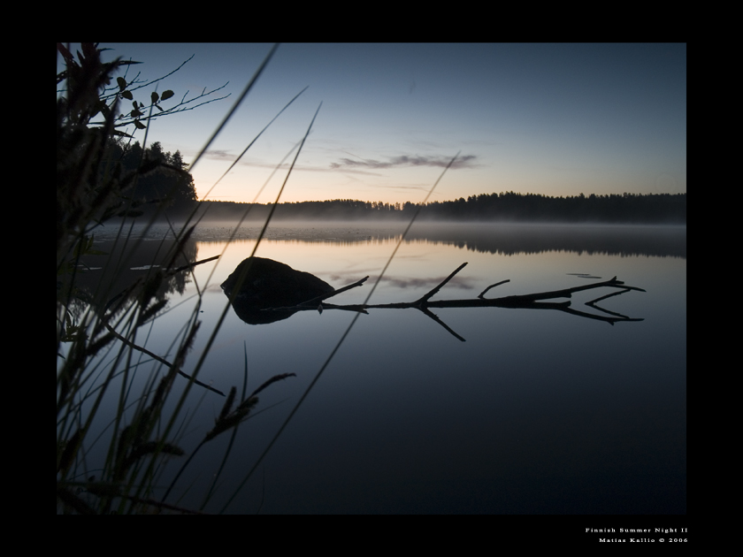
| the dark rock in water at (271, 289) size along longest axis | 77 cm |
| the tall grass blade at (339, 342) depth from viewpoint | 90 cm |
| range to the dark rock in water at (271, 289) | 358 cm |
